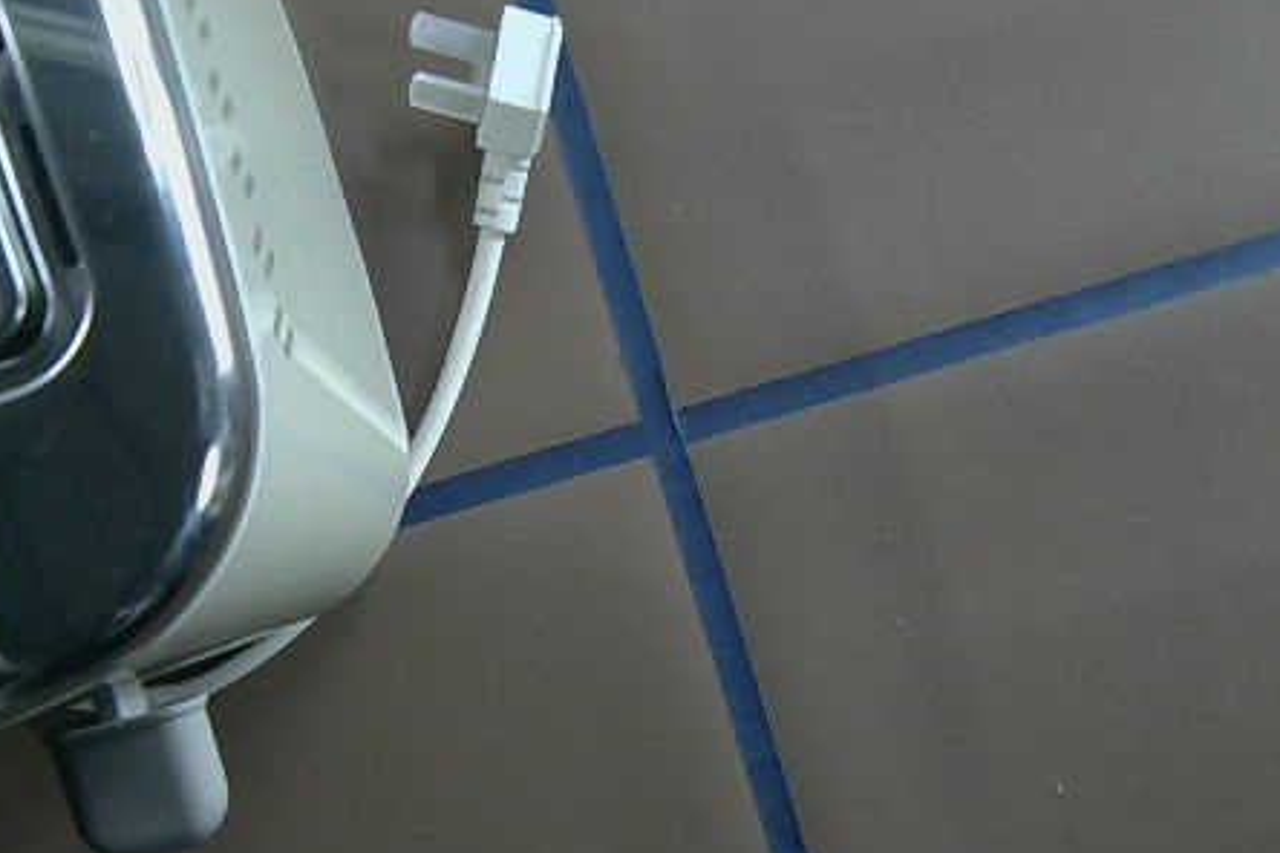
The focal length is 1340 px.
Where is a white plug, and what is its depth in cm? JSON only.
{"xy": [508, 85], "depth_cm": 32.9}
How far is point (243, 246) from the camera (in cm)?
20.1
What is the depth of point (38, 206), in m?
0.18
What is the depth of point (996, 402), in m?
0.36
